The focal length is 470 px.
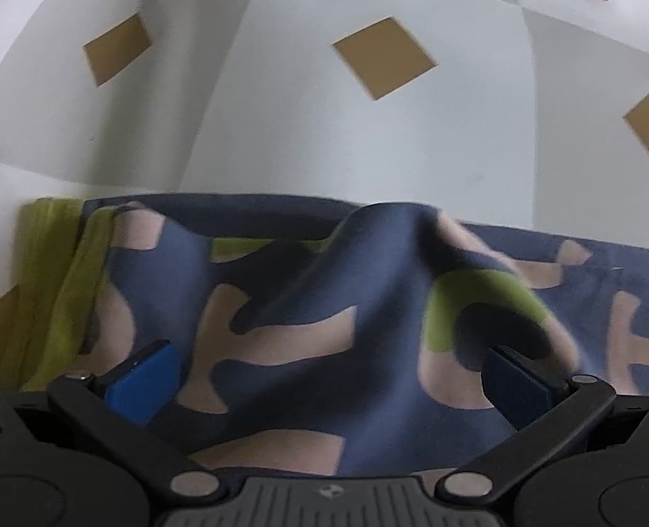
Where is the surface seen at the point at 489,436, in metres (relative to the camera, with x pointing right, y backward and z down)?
(0.067, -0.173, 0.072)

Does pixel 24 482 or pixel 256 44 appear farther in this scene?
pixel 256 44

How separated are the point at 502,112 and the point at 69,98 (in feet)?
0.83

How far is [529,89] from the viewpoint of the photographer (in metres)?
0.22

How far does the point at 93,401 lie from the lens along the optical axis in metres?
0.08

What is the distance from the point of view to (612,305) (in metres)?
0.19

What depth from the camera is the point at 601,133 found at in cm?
21.6

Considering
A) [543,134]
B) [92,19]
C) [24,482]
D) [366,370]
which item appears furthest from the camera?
[92,19]

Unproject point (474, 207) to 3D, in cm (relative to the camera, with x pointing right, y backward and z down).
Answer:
(6.8, -20.5, -2.5)

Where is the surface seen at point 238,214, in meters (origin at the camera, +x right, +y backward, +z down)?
(-0.038, -0.201, -0.021)

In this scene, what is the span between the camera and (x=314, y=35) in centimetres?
23.3

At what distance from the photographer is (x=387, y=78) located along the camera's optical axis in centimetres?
22.3

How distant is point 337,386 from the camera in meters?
0.17

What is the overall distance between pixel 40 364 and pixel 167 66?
0.573 ft

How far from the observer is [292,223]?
0.20 m

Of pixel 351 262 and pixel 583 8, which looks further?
pixel 583 8

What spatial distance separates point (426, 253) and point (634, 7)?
328 millimetres

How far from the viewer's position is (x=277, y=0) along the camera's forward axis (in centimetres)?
24.4

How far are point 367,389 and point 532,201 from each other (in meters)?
0.12

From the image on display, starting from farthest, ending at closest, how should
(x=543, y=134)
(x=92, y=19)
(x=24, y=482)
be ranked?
(x=92, y=19) → (x=543, y=134) → (x=24, y=482)

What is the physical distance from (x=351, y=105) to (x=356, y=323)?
0.11m

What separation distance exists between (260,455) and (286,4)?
9.30 inches

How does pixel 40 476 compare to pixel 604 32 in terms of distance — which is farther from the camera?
pixel 604 32
